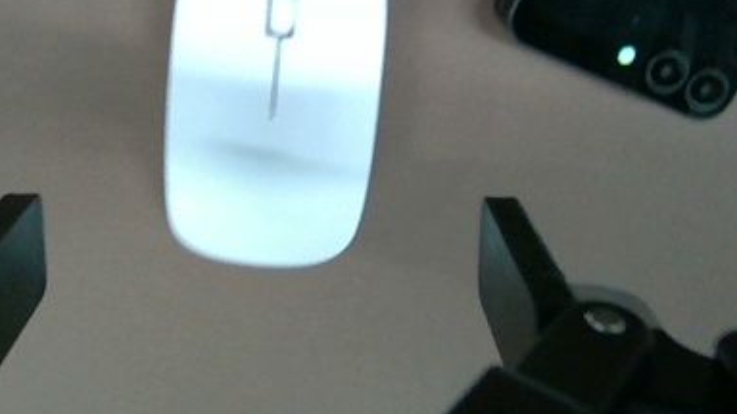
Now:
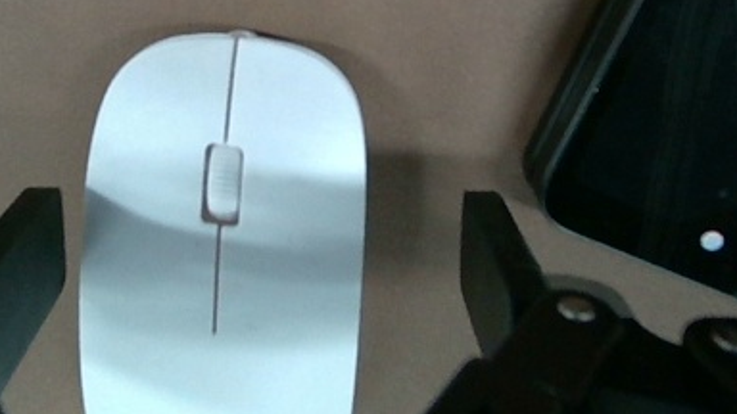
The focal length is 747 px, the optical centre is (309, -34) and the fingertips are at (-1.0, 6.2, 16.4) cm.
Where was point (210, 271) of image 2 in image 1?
[270, 71]
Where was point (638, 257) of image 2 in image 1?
[576, 66]
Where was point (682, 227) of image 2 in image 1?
[607, 44]
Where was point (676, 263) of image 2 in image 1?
[601, 69]
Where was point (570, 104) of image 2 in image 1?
out of view
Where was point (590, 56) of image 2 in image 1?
out of view
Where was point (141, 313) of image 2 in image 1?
[216, 103]
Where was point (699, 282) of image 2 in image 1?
[616, 82]
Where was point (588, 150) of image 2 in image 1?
out of view
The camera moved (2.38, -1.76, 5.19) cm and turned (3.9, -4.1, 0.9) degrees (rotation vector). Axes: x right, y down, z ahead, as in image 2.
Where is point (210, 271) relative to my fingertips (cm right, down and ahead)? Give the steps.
Same point in image 1: (270, 71)
Lens distortion: small
Without the rotation = (270, 71) rotated by (-3.9, 4.1, -0.9) degrees = (325, 123)
Disparity in y = 123 - 271 = -148 px
Pixels from centre = 123 - (-34) = 157 px
Depth = (focal length × move down - pixels from centre × move ahead) / disparity = (747 × (-1.76) - 157 × 5.19) / (-148) = (-1314.72 - 814.83) / (-148) = -2129.55 / (-148) = 14.4 cm
Right of the camera = (x - centre x) × depth / focal length = (210 - 309) × 14.4 / 747 = -1.9 cm
Down from the camera = (y - centre y) × depth / focal length = (271 - (-34)) × 14.4 / 747 = 5.9 cm
Offset = (right, down, depth) - fingertips = (-1.9, 5.9, 14.4) - (-1.0, 6.2, 16.4) = (-0.9, -0.3, -2.0) cm
If I closed now, would that point be between the fingertips? yes
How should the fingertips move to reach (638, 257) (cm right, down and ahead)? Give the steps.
Same point in image 1: (576, 66)
Lens distortion: small
Without the rotation = (576, 66) rotated by (-3.9, 4.1, -0.9) degrees = (644, 117)
Disparity in y = 117 - 257 = -140 px
Pixels from centre = 117 - (-34) = 151 px
Depth = (focal length × move down - pixels from centre × move ahead) / disparity = (747 × (-1.76) - 151 × 5.19) / (-140) = (-1314.72 - 783.69) / (-140) = -2098.41 / (-140) = 15.0 cm
Right of the camera = (x - centre x) × depth / focal length = (638 - 309) × 15.0 / 747 = 6.6 cm
Down from the camera = (y - centre y) × depth / focal length = (257 - (-34)) × 15.0 / 747 = 5.8 cm
Offset = (right, down, depth) - fingertips = (6.6, 5.8, 15.0) - (-1.0, 6.2, 16.4) = (7.6, -0.4, -1.4) cm
If I closed now, would that point be between the fingertips? no
